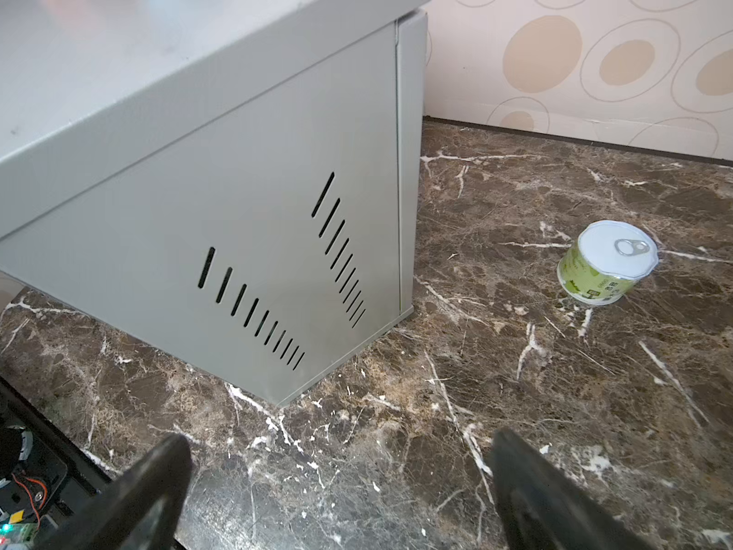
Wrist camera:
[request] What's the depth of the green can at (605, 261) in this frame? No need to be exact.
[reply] 37 cm
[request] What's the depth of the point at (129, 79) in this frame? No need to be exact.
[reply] 10 cm
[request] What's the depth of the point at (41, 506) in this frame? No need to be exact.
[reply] 34 cm
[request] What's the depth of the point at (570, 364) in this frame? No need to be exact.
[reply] 38 cm
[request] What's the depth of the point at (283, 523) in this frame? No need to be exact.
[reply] 33 cm
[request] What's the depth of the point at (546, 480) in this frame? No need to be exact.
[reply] 8 cm
